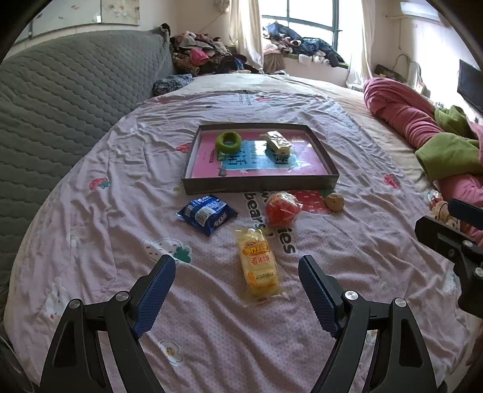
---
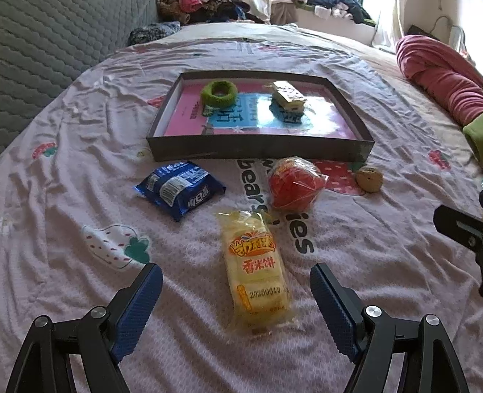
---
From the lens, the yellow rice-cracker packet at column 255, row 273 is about 147 millimeters away.
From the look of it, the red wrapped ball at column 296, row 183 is 185 millimeters from the camera.
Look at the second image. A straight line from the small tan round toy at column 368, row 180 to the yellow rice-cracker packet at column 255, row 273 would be 184 millimeters long.
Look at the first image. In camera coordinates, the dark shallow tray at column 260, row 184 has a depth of 336 millimeters.
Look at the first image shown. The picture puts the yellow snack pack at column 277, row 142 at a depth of 409 millimeters.
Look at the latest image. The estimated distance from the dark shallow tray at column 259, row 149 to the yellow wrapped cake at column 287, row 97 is 127 millimeters.
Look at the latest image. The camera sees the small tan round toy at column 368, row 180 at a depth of 238 millimeters.
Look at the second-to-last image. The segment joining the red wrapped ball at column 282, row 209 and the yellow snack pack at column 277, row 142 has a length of 224 millimeters.
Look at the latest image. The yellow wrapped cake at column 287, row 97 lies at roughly 332 millimeters from the camera.
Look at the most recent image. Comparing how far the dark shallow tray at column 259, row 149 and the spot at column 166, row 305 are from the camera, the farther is the dark shallow tray at column 259, row 149.
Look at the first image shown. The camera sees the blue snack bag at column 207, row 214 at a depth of 278 millimeters.
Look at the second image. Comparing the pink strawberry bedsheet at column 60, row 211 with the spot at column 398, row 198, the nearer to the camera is the pink strawberry bedsheet at column 60, row 211.
